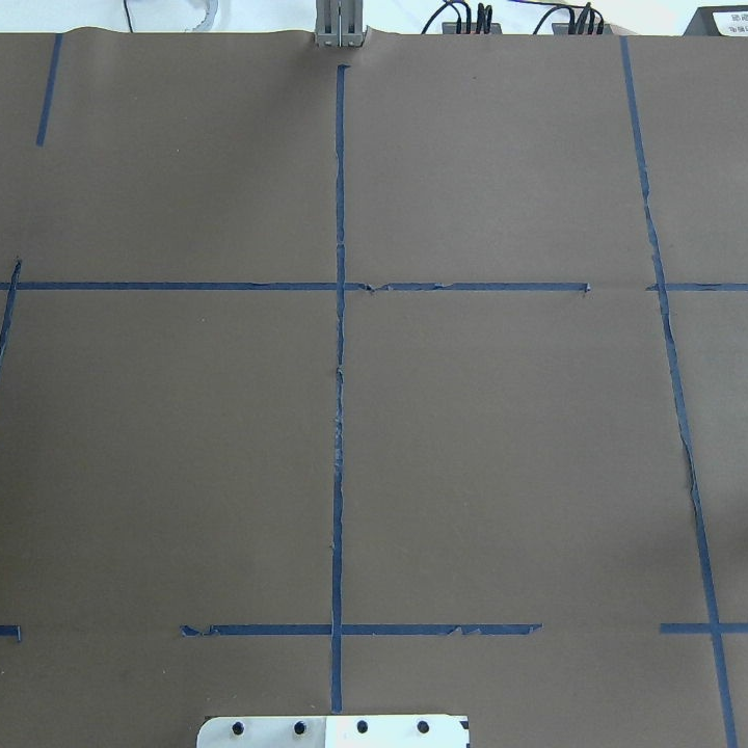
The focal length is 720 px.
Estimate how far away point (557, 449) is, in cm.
82.6
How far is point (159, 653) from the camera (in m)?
0.742
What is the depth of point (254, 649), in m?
0.747
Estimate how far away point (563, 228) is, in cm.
93.1
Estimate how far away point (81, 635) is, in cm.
75.3
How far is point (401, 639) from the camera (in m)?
0.753
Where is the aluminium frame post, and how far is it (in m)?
(338, 23), 0.992 m
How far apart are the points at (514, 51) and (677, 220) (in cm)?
33.7
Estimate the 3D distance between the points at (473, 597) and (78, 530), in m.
0.435
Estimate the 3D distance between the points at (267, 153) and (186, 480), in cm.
45.0
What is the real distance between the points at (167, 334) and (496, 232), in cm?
43.4
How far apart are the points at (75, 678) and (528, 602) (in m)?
0.476
